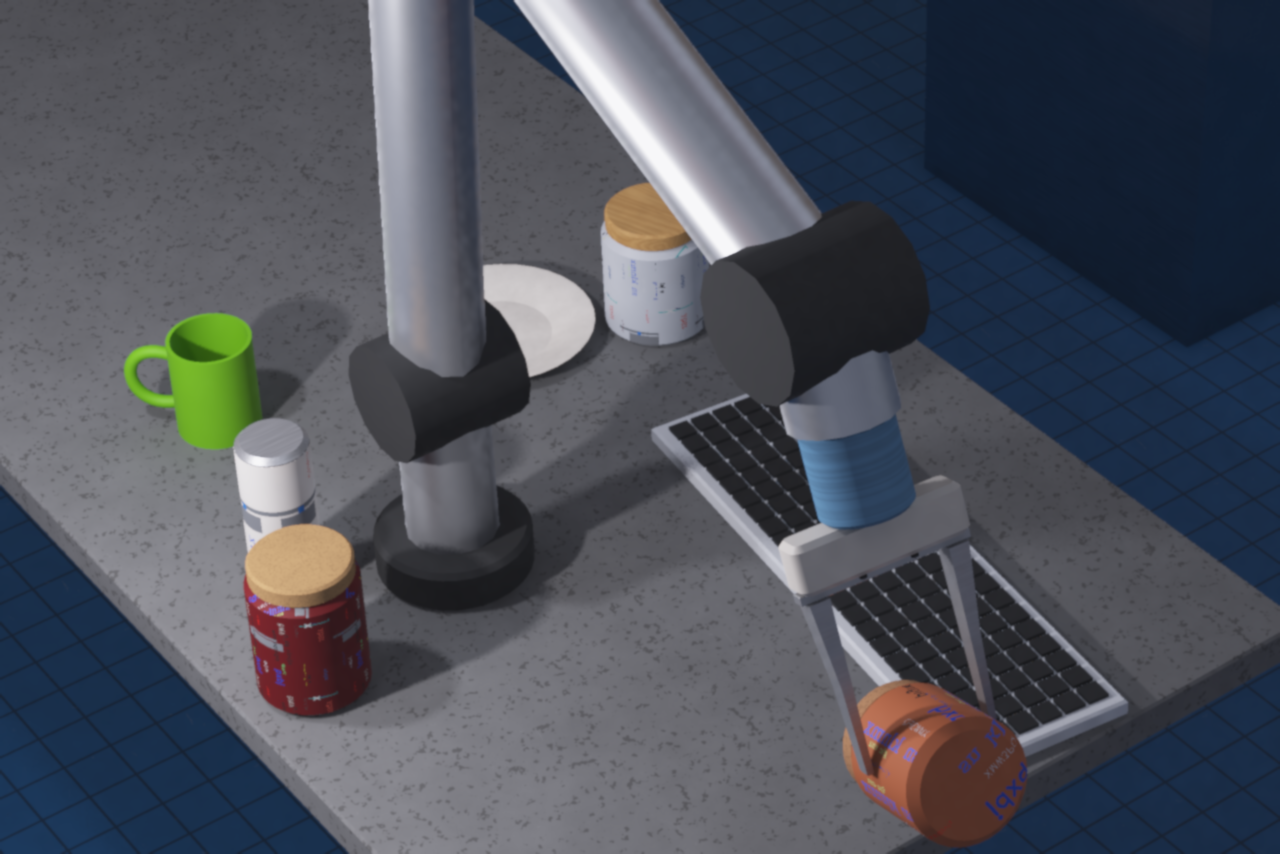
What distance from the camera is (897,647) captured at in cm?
244.3

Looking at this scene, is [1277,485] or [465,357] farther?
[1277,485]

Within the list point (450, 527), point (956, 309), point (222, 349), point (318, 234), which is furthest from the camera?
point (956, 309)

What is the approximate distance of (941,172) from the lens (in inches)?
172.52

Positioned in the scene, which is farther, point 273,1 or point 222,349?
point 273,1

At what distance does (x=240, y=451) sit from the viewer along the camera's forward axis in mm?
2456

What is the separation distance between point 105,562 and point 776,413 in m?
0.512

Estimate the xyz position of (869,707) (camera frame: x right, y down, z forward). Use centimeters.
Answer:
(13.5, 16.6, 207.8)

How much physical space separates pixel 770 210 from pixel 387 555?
0.643 meters

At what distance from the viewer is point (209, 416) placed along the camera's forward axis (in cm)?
265.5

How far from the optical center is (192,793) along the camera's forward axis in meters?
3.576

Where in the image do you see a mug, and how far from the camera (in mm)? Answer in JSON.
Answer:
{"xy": [205, 379], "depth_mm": 2633}

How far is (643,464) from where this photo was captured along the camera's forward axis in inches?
103.97

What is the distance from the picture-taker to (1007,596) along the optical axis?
2481 mm

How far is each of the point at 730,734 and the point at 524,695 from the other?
5.87 inches

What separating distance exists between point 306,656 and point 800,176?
2118mm

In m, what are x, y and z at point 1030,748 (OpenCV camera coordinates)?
(0.263, 0.216, 2.372)

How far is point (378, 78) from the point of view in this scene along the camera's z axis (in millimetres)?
2268
